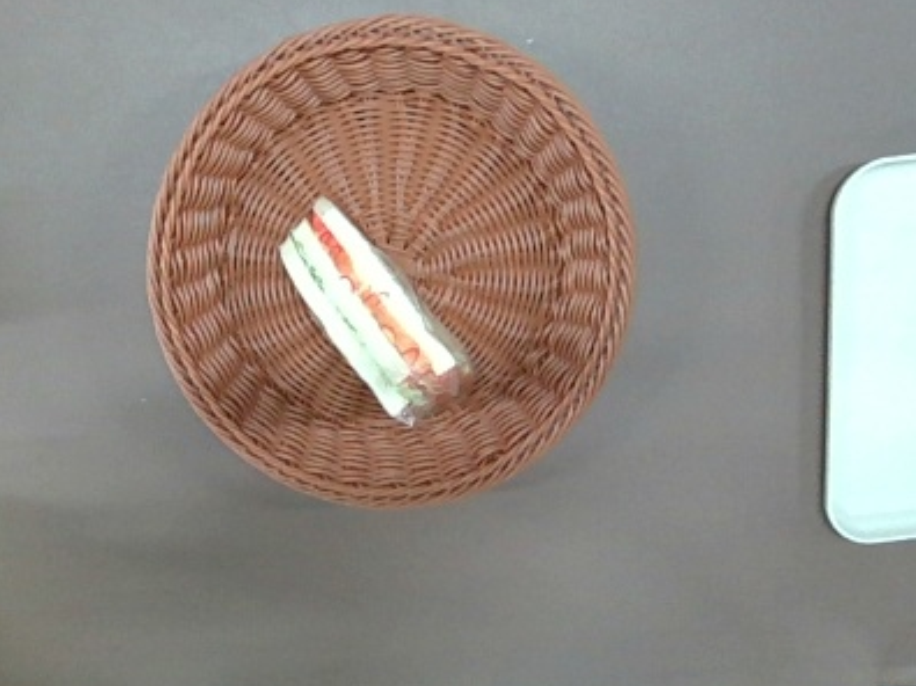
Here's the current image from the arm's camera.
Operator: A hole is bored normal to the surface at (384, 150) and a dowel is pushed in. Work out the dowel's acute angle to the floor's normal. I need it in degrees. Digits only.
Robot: 4
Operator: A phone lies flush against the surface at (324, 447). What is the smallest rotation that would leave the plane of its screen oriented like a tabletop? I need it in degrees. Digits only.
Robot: 53
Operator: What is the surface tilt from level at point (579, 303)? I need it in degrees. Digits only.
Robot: 58
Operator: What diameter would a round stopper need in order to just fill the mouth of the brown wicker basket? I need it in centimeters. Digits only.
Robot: 27
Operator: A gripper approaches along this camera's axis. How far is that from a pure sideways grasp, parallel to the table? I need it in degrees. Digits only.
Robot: 78
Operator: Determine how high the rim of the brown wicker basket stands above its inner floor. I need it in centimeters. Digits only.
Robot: 4
